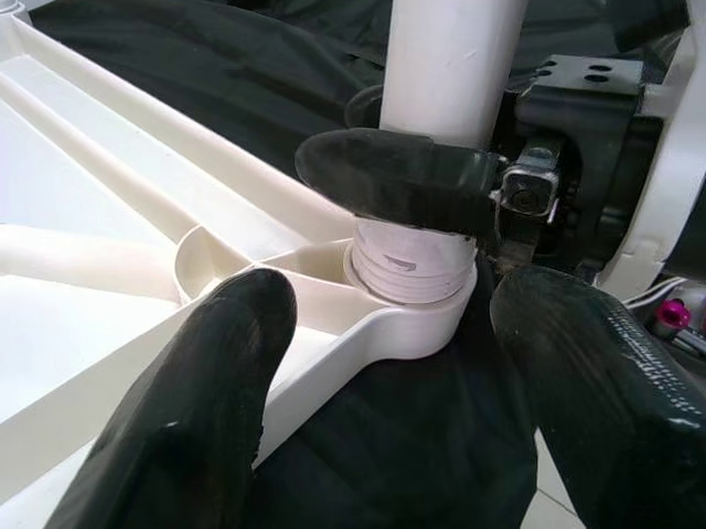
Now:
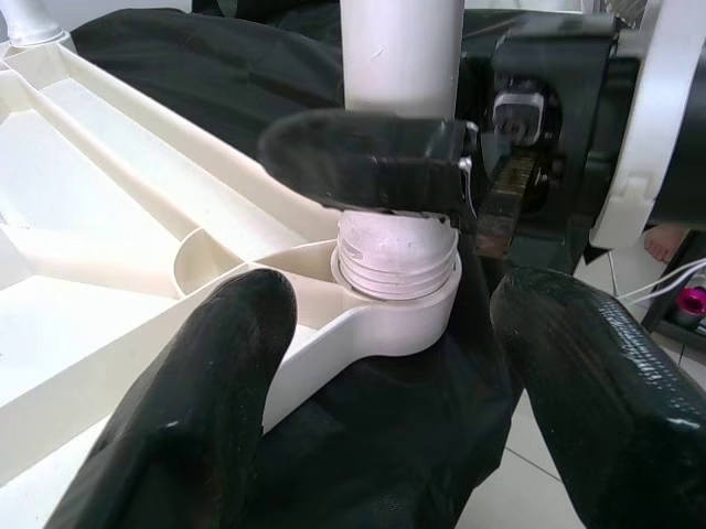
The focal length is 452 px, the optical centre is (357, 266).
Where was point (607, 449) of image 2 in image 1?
on the gripper
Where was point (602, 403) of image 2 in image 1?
on the gripper
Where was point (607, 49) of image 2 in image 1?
moved
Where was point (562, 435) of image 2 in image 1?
on the gripper
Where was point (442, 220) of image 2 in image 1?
moved
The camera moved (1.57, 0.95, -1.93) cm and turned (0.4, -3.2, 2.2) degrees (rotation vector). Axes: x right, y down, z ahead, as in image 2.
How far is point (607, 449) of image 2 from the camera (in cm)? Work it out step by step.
In image 1: it moves with the camera, so can't triangulate
Estimated depth: about 6.1 cm
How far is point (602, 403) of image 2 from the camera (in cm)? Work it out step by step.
In image 1: it moves with the camera, so can't triangulate
Estimated depth: about 6.3 cm
